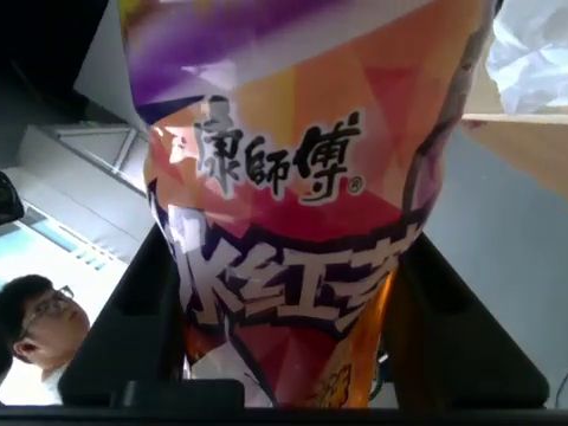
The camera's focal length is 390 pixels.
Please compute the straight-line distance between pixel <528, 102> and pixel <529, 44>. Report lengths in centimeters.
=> ~7.9 cm
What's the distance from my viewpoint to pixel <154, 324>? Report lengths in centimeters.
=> 7.5 cm, roughly.
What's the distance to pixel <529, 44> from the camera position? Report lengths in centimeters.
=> Its depth is about 40.2 cm.
